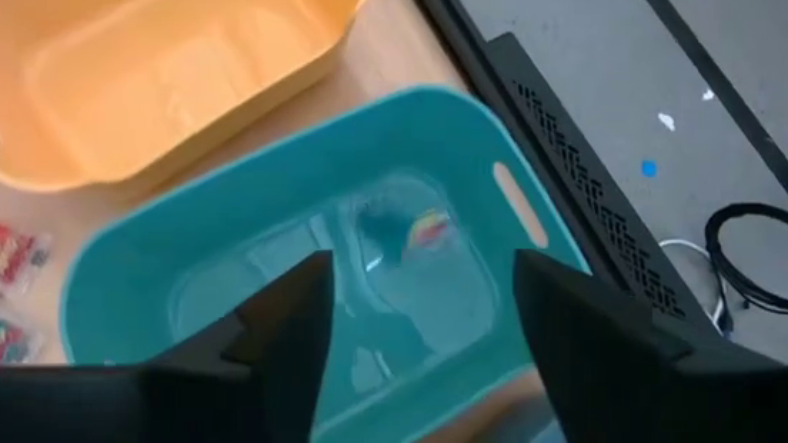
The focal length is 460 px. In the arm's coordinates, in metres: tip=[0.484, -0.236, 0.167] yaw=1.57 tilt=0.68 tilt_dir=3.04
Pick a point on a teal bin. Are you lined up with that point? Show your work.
Teal bin: pixel (373, 187)
Going straight down, the gripper lands at: (372, 310)
Error right in the picture ≈ 0.000 m
Error up in the picture ≈ 0.071 m
Picture right, in the arm's axes = (cos(yaw), sin(yaw)) = (cos(1.57), sin(1.57)) = (0.001, 1.000)
Picture up, in the arm's axes = (-sin(yaw), cos(yaw)) = (-1.000, 0.001)
Move = error right × picture right + error up × picture up = 0.000 × (0.001, 1.000) + 0.071 × (-1.000, 0.001) = (-0.071, 0.000) m
Goal = tip + move = (0.484, -0.236) + (-0.071, 0.000) = (0.413, -0.236) m
Distance to move = √((-0.071)² + 0.000²) = 0.071 m
Lined up (within 0.02 m)? 0.071 ≥ 0.02, so no
